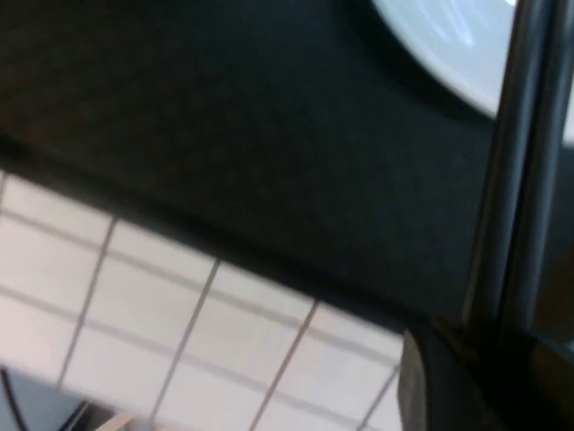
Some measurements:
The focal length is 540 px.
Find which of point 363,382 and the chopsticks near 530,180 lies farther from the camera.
Point 363,382 is deeper.
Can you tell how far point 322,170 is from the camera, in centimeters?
Around 21.3 cm.
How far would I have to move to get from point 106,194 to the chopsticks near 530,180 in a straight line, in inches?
That's roughly 6.8 in.
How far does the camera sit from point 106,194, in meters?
Close to 0.223 m.
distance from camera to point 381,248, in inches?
It's 8.8 in away.
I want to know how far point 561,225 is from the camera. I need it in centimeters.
The depth is 21.2 cm.
